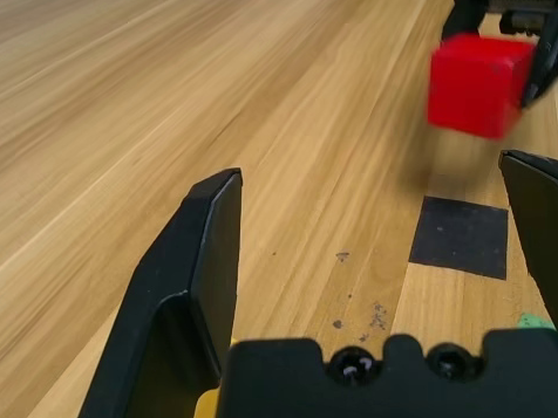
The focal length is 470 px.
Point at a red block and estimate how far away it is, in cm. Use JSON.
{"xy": [477, 73], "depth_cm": 22.6}
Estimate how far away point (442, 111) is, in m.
0.245
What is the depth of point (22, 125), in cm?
40.6
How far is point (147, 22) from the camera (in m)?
0.599
